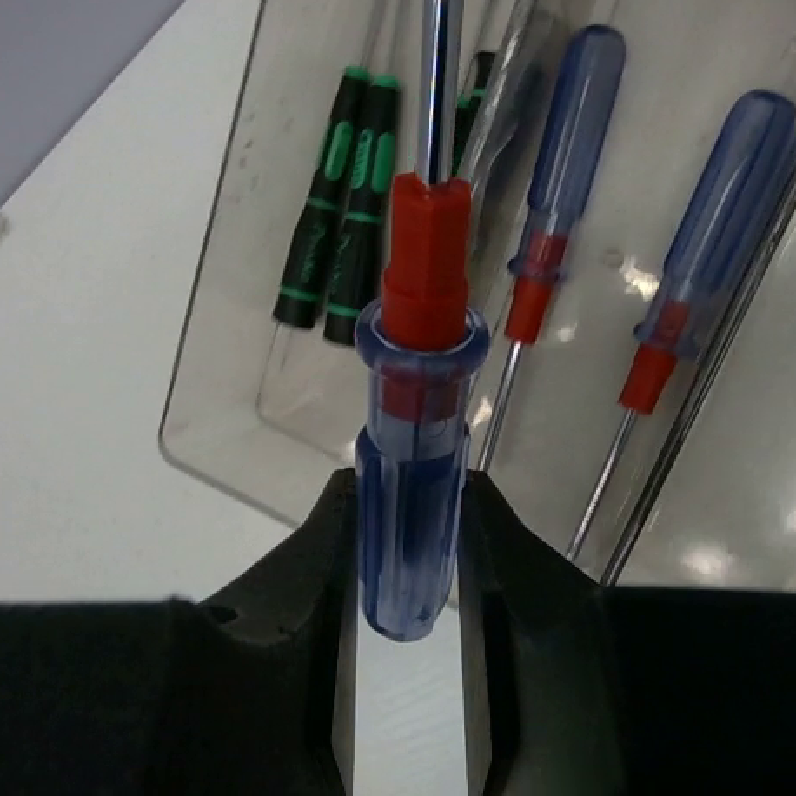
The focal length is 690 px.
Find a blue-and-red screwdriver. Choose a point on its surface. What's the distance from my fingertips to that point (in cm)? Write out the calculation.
Where the fingertips would meet: at (407, 491), depth ≈ 14.9 cm
Blue-and-red screwdriver: at (718, 235), depth ≈ 21.1 cm
Ahead = object depth − fingertip depth = 21.1 − 14.9 = 6.2 cm
Right of the fingertips ≈ 9.5 cm
Down from the fingertips ≈ -6.9 cm
Total distance = √(ahead² + right² + down²) = √(6.2² + 9.5² + (-6.9)²) = 13.3 cm
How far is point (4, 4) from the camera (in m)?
0.240
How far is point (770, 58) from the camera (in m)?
0.212
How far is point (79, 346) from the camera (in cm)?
32.8
